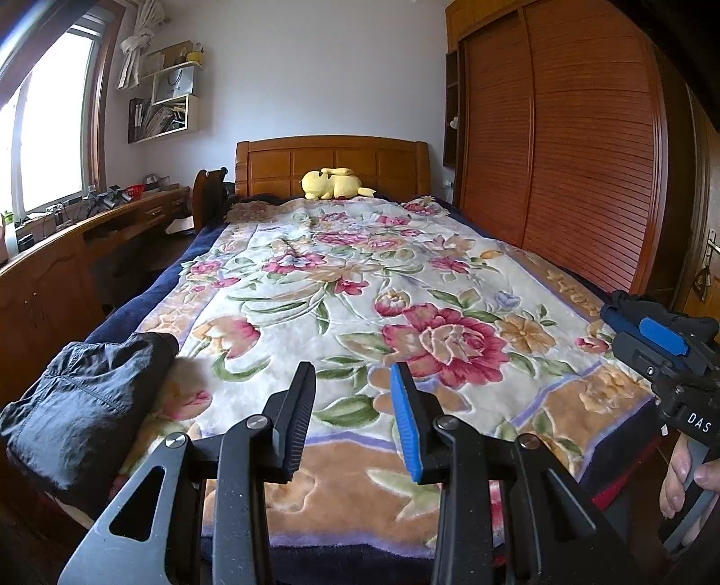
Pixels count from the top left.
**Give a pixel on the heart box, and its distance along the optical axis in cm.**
I can't spot any heart box.

**What's the distance to the surface at x=180, y=425 from the camera position in cm?**
30.7 cm

**Please identify which of the surface at x=303, y=305 and the blanket at pixel x=341, y=279 is nearest the camera.**
the surface at x=303, y=305

